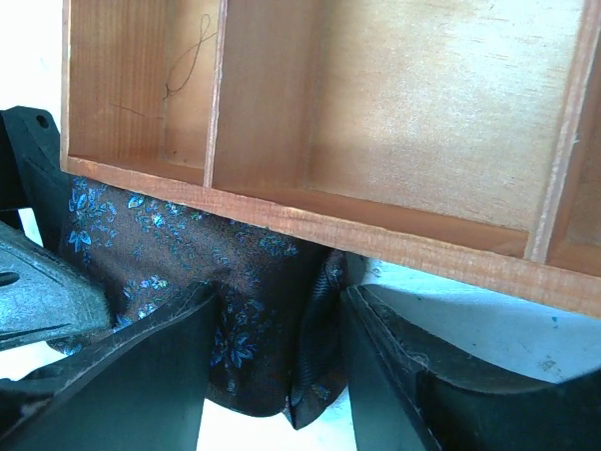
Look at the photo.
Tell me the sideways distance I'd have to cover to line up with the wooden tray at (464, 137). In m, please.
My estimate is 0.055 metres to the right.
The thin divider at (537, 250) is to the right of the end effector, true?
yes
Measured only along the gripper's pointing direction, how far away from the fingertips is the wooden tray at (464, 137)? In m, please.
Approximately 0.021 metres.
